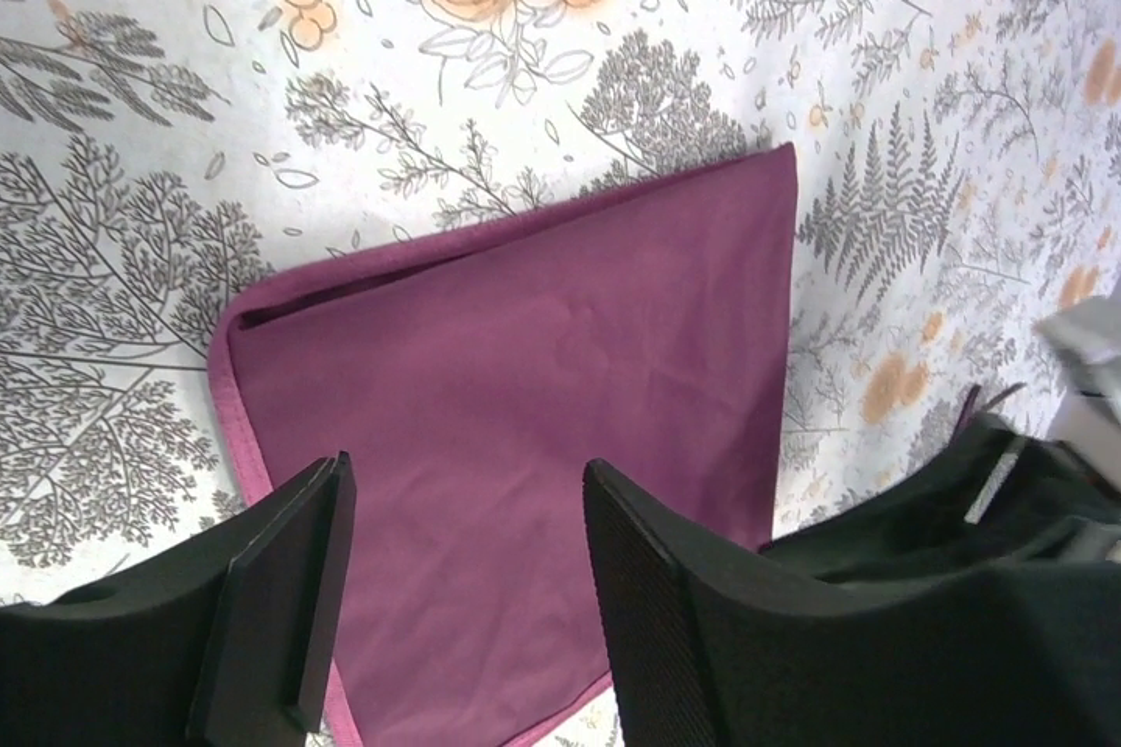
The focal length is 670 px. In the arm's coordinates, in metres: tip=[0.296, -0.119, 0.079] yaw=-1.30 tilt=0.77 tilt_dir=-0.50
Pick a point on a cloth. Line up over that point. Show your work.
Cloth: at (495, 350)
Spot straight below the gripper: (345, 380)
Offset right in the image ≈ 0.054 m
Offset up in the image ≈ 0.000 m
Image right, in the arm's axes = (cos(yaw), sin(yaw)) = (cos(-1.30), sin(-1.30)) = (0.267, -0.964)
Image up, in the arm's axes = (-sin(yaw), cos(yaw)) = (0.964, 0.267)
Move = offset right * image right + offset up * image up = 0.054 * (0.267, -0.964) + 0.000 * (0.964, 0.267) = (0.014, -0.052) m
Target = tip + move = (0.296, -0.119) + (0.014, -0.052) = (0.310, -0.171) m
Distance to move = sqrt(0.014^2 + (-0.052)^2) = 0.054 m
Lined up to begin with (within 0.02 m)? 0.054 >= 0.02, so no
